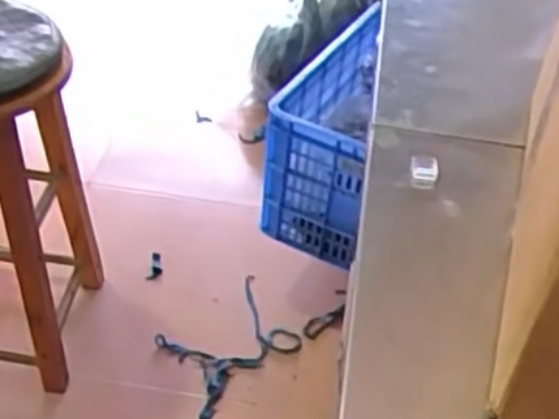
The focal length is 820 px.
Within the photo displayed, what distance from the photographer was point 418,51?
28.71 inches

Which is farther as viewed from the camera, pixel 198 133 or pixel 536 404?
pixel 198 133

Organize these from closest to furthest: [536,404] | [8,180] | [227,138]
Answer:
1. [536,404]
2. [8,180]
3. [227,138]

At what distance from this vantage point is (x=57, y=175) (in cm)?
135.6

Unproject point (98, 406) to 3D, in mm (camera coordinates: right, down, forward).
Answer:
(-324, 353, 1450)

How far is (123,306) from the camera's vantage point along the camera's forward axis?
159.9 cm

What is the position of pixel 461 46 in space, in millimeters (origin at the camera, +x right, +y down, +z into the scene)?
(164, -147, 749)

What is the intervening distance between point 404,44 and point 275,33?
1.304 m

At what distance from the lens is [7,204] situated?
1.234 metres

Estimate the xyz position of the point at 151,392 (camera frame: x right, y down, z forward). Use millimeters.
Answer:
(-228, 327, 1452)

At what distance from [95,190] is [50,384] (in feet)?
1.808

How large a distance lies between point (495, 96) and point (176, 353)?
0.990 meters

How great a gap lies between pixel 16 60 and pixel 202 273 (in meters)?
0.710

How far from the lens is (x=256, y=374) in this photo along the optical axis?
4.890ft

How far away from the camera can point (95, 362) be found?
4.865 feet

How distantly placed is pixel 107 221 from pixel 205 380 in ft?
1.506

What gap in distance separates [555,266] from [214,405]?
114.2 cm

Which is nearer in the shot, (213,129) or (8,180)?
(8,180)

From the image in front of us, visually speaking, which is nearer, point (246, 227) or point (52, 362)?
point (52, 362)

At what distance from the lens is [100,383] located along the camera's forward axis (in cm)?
146.2

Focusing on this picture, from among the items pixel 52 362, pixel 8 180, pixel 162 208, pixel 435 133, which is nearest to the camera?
pixel 435 133

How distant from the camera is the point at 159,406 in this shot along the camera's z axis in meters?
1.436

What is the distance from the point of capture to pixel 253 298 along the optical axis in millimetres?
1665
